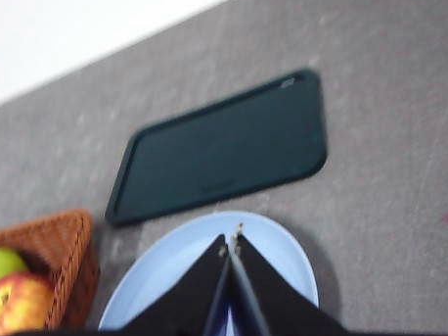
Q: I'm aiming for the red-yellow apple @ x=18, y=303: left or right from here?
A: left
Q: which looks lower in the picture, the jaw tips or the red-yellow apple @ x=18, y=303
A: the red-yellow apple @ x=18, y=303
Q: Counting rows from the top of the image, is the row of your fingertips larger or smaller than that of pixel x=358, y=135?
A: larger
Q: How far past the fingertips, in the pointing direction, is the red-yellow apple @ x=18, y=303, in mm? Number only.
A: 211
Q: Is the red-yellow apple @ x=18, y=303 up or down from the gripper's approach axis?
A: down
